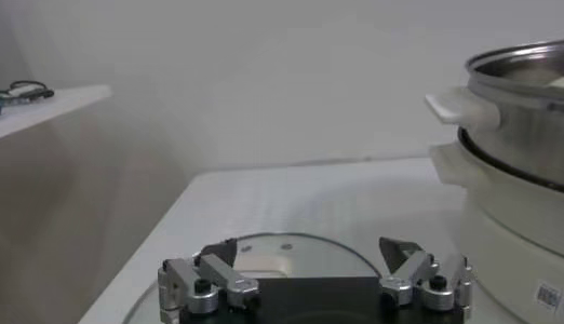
Distance of the point at column 538, row 293 from the lens? Answer in millimetres. -> 282 millimetres.
Estimate the distance between the camera and the cover near column 298, row 252. Answer in millimetres. -> 450 millimetres.
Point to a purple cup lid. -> No purple cup lid in view.
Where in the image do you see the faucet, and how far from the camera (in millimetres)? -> Faucet not visible.
